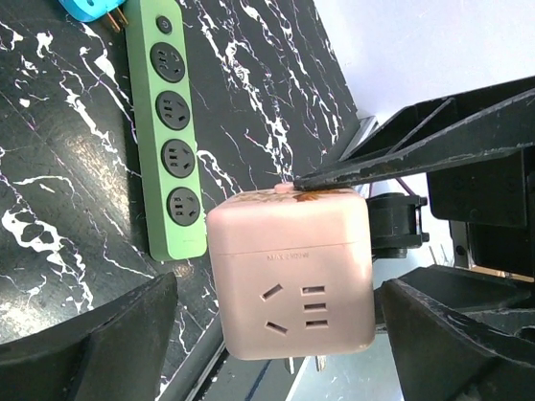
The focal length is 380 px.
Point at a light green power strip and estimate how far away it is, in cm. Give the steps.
Position in the image: (154, 29)
Edges: (136, 131), (193, 125)
Apparent span = √((193 - 136)² + (131 - 125)²) = 57 px
True span ≈ 5.3 cm
Distance from the camera = focal length × true span / apparent span = 380 × 5.3 / 57 = 35.3 cm
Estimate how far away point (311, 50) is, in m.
0.598
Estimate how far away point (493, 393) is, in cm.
7.2
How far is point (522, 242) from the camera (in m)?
0.177
